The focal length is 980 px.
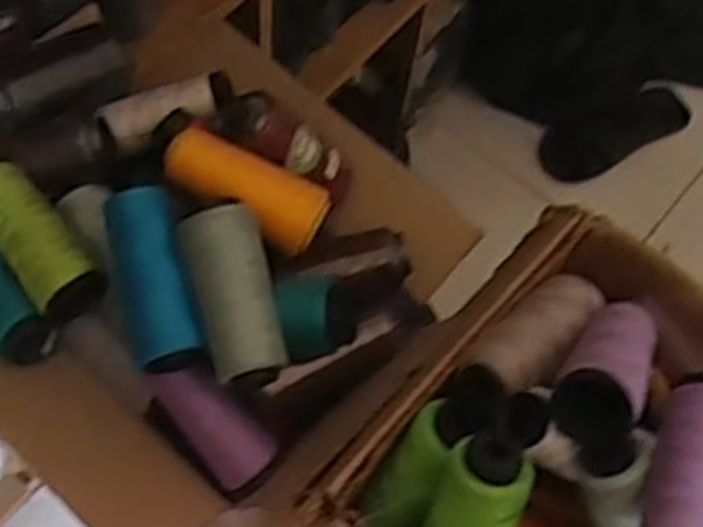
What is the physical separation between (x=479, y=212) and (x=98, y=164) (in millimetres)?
914

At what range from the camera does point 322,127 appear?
0.726 m

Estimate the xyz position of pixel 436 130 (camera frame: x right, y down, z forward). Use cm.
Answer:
(12.9, -20.2, 150.3)

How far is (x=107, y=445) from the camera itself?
64.4cm

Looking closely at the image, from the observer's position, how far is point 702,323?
0.647 meters

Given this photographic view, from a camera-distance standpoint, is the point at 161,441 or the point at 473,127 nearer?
the point at 161,441

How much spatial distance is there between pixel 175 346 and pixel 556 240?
26.0cm

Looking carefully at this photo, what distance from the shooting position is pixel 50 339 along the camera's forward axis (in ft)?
2.142

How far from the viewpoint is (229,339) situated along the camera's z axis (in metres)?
0.575

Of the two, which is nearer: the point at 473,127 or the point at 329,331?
the point at 329,331

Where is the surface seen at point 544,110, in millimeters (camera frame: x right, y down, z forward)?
(287, -228, 1482)

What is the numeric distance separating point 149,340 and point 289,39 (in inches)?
24.31

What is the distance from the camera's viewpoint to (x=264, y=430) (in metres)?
0.646

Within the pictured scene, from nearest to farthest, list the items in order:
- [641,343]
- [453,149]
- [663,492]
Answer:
[663,492]
[641,343]
[453,149]

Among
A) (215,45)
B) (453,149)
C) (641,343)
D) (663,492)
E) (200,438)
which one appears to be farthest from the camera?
(453,149)

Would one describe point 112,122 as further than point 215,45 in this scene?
No

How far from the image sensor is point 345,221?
0.720 m

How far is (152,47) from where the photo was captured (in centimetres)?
79.2

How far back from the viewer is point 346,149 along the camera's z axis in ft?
2.380

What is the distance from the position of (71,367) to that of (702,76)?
4.042ft

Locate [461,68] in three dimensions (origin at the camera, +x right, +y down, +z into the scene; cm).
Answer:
(16.5, -29.4, 149.6)

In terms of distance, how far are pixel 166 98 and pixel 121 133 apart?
42 mm

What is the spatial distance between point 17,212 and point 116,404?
147mm
